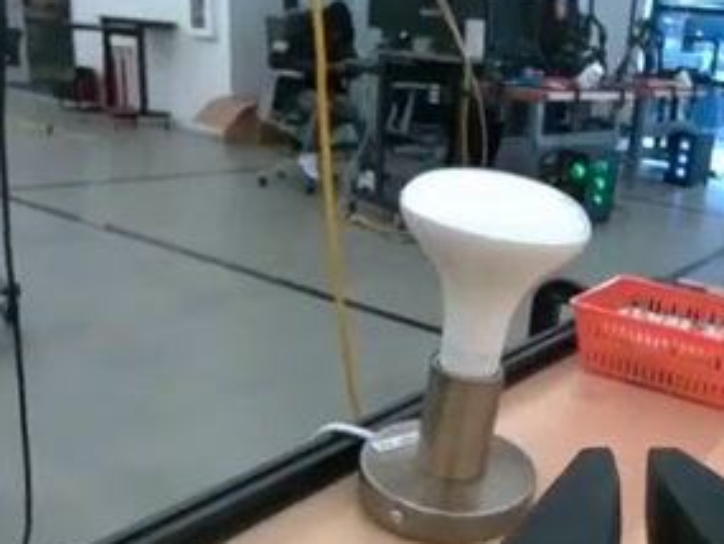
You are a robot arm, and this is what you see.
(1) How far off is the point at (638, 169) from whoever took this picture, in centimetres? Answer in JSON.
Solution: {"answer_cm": 504.6}
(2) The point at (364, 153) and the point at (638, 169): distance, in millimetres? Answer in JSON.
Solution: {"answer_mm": 1741}
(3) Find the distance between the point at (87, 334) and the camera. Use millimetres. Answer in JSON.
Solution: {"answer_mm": 2843}
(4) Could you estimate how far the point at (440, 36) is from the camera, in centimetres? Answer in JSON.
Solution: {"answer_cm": 451.4}
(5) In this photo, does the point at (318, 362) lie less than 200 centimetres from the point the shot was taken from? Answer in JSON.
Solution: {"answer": false}
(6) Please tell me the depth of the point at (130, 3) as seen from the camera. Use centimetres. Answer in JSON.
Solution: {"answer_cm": 613.9}
